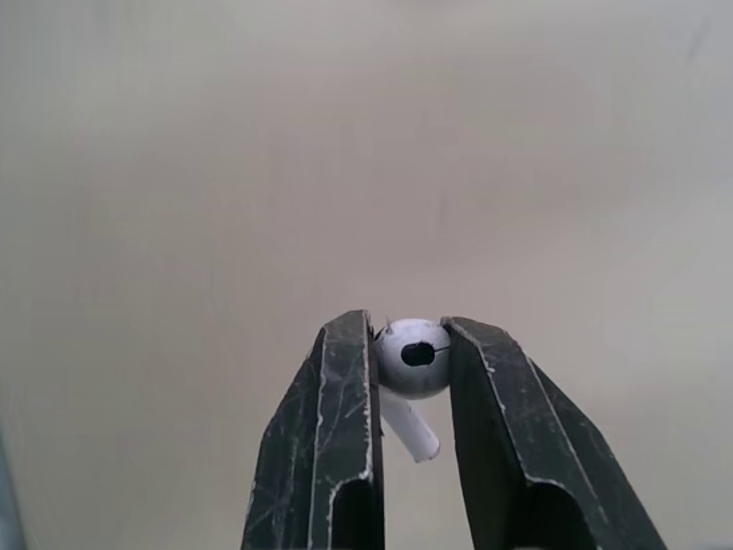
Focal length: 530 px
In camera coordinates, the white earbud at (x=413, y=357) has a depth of 9cm.
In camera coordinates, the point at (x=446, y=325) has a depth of 10cm.
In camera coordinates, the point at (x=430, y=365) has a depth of 9cm.
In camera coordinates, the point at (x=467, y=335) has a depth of 9cm.
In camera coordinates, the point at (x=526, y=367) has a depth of 8cm.
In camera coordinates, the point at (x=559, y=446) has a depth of 6cm.
